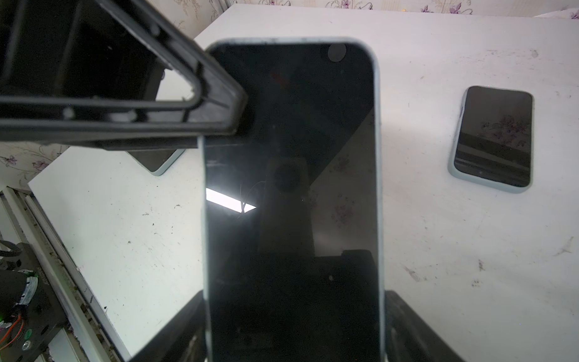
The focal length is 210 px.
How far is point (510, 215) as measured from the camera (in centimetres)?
21.6

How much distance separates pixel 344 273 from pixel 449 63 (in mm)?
411

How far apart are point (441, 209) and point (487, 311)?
9.4 cm

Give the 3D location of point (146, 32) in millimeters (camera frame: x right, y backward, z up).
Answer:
(-45, -67, 43)

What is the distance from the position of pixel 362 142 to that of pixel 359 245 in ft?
0.13

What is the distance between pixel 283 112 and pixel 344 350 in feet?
0.30

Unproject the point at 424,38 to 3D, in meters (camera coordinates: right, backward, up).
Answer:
(0.250, -0.384, 0.246)

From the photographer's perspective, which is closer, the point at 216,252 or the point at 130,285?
the point at 216,252

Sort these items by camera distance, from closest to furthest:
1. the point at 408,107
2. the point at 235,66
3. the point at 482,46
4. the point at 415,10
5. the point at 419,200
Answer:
the point at 235,66 → the point at 419,200 → the point at 408,107 → the point at 482,46 → the point at 415,10

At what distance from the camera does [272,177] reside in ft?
0.28

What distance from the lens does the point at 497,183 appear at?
0.23 m

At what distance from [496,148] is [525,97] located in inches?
3.65

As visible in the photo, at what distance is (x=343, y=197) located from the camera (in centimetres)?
8.5

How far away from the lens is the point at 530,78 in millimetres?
290

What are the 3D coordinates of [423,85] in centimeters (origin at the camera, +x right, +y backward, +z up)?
(21.2, -32.9, 14.1)

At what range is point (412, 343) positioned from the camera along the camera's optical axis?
0.223 feet

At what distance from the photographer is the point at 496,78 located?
0.993ft

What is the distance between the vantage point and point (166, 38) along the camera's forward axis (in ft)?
0.22

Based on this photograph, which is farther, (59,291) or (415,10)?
(415,10)

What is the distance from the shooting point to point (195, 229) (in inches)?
11.94

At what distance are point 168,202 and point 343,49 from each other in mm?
344

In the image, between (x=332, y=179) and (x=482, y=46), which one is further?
(x=482, y=46)

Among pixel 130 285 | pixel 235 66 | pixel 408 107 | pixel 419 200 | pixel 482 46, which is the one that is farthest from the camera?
pixel 482 46
